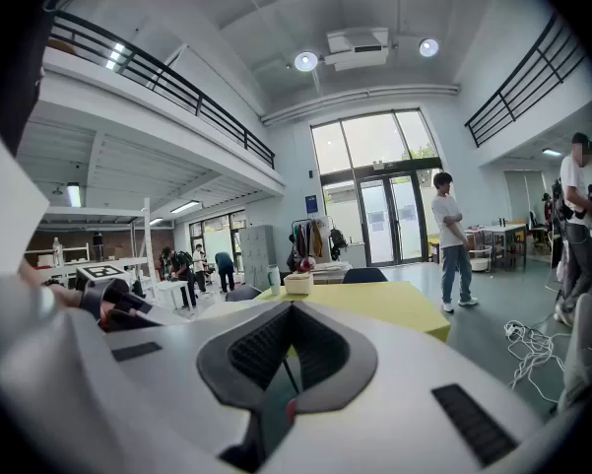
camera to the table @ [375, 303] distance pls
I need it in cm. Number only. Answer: 80
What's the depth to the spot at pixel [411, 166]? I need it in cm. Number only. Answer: 318
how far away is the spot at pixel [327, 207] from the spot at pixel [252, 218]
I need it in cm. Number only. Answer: 229
